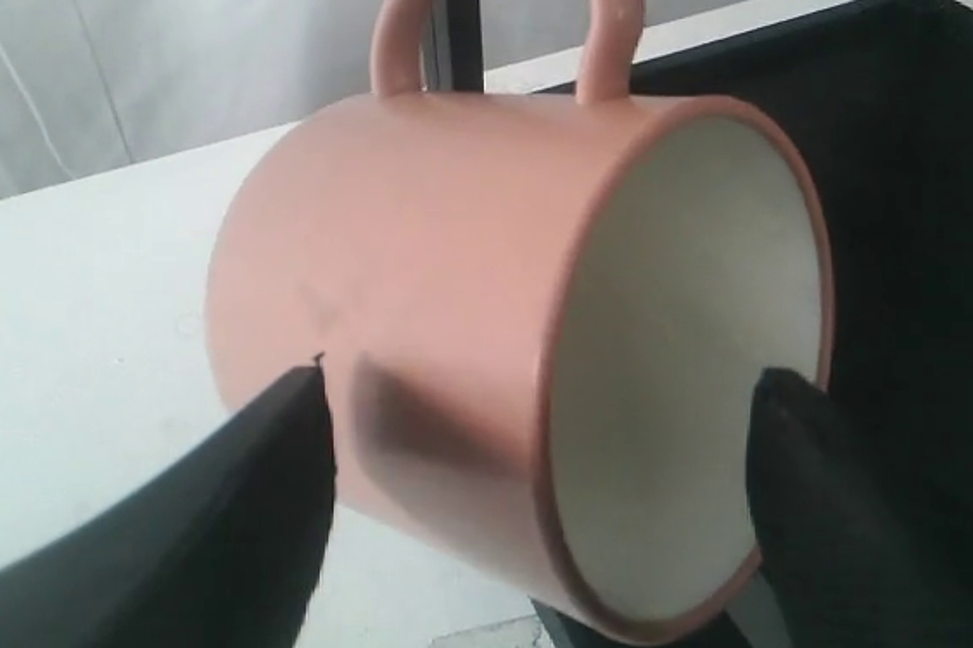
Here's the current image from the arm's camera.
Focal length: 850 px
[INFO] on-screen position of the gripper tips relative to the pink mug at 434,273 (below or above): below
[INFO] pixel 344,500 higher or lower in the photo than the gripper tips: lower
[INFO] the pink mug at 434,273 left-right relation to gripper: left
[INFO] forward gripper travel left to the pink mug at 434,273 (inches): 0.3
